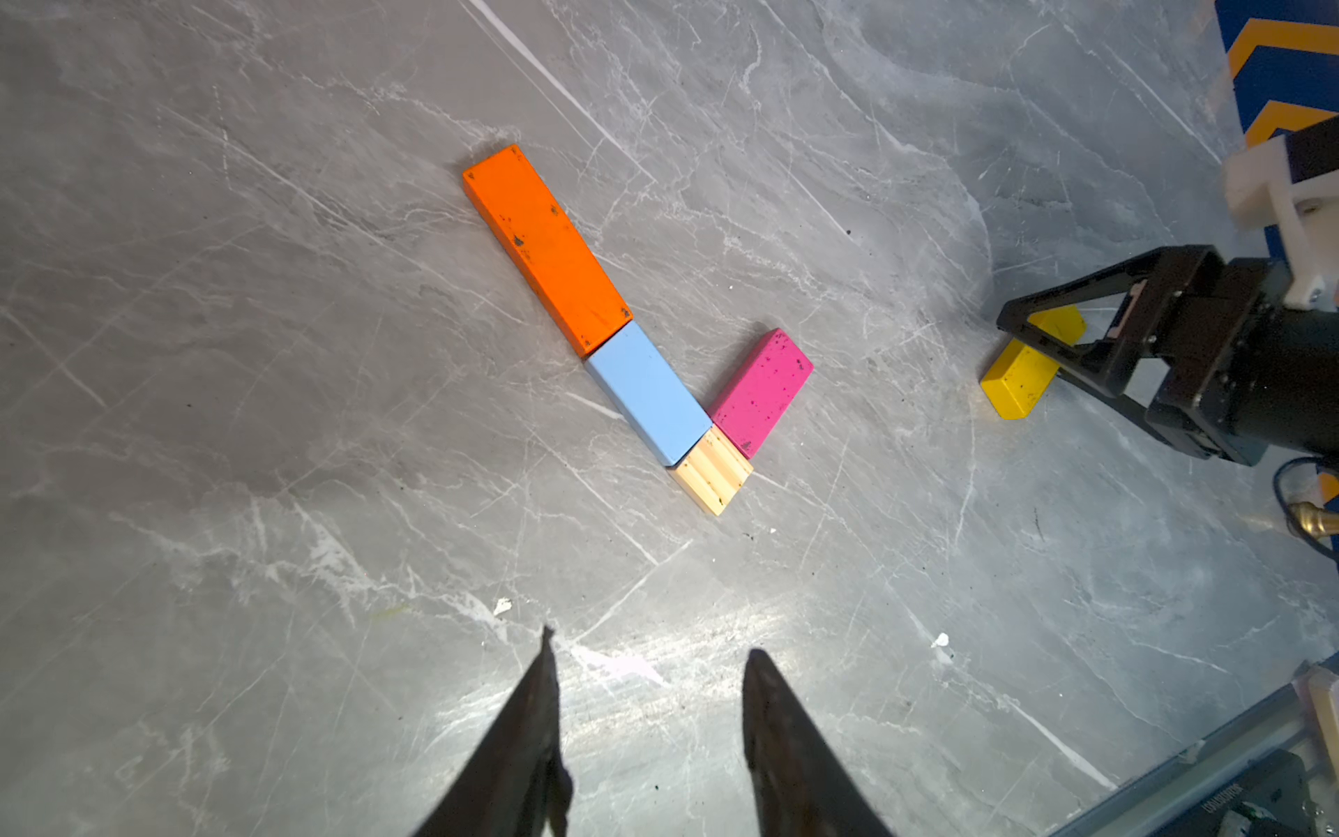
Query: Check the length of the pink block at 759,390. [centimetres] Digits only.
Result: 6
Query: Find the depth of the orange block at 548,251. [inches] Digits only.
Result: 8
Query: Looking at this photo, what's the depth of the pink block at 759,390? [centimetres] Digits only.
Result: 23
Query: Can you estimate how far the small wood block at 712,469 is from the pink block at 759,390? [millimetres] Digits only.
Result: 45
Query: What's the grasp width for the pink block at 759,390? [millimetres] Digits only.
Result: 32
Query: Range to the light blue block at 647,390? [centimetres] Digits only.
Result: 21
